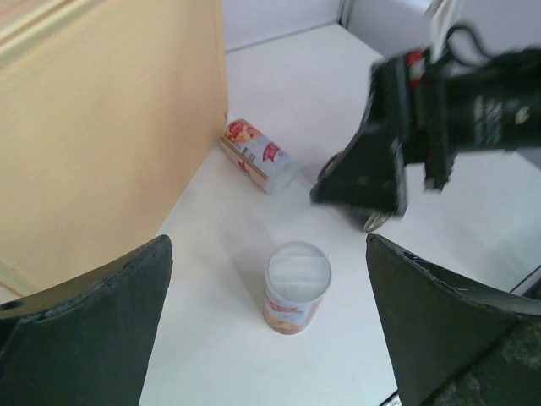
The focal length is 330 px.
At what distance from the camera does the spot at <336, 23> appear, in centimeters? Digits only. 90
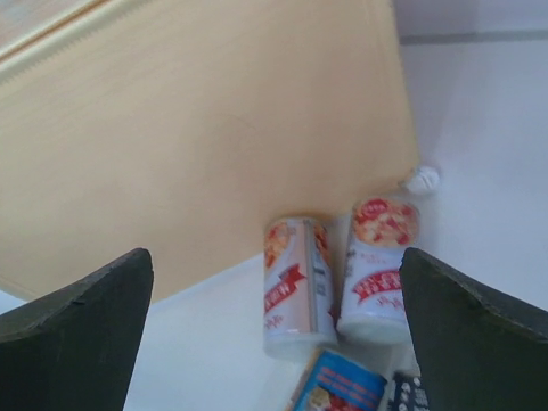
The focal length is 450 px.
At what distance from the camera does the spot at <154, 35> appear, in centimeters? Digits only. 28
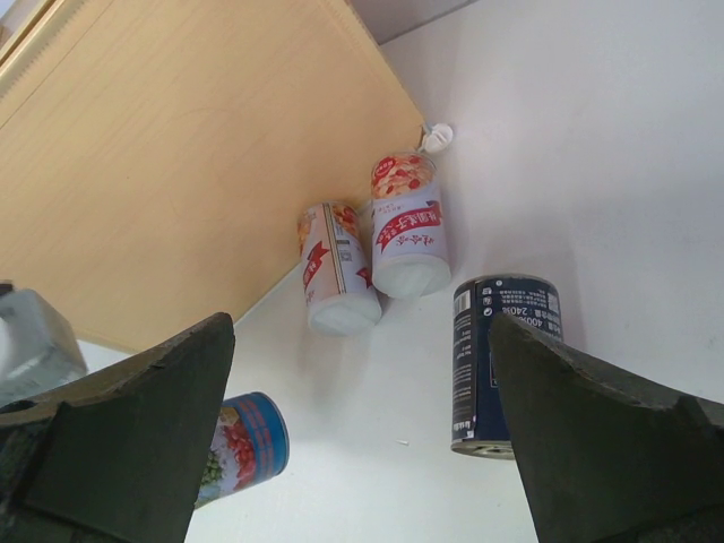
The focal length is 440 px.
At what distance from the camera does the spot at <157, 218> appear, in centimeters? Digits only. 40
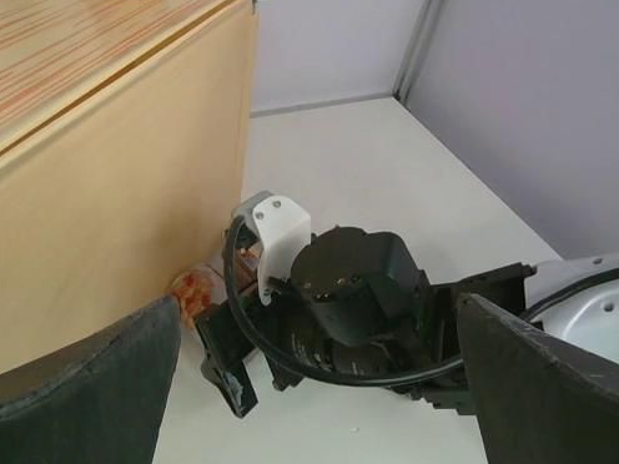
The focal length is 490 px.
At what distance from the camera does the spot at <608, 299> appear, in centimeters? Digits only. 25
